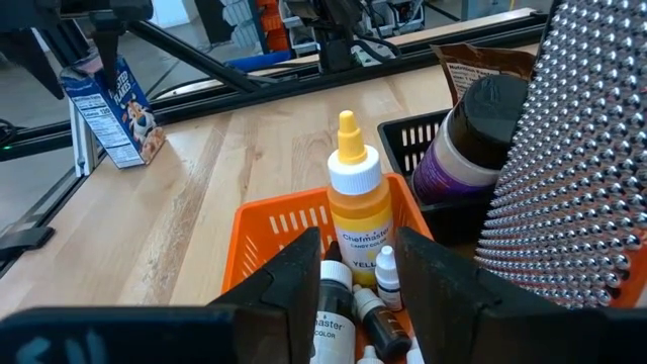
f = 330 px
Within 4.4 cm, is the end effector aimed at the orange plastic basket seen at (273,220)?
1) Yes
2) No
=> 2) No
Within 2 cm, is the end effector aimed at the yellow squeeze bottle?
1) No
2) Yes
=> 2) Yes
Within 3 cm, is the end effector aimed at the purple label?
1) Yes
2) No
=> 2) No
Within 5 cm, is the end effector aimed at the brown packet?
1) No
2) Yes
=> 1) No
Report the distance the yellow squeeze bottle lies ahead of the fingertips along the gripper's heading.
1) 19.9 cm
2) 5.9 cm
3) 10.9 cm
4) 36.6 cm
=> 2) 5.9 cm
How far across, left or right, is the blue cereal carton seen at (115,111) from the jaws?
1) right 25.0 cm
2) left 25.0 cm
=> 2) left 25.0 cm
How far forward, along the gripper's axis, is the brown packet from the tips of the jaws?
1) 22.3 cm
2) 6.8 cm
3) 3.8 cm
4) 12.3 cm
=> 4) 12.3 cm
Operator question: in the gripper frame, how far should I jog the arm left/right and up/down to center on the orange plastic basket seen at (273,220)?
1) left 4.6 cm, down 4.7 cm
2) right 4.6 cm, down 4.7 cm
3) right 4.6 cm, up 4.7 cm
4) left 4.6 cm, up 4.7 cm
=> 1) left 4.6 cm, down 4.7 cm
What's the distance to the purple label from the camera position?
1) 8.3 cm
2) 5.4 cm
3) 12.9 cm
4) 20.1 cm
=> 4) 20.1 cm
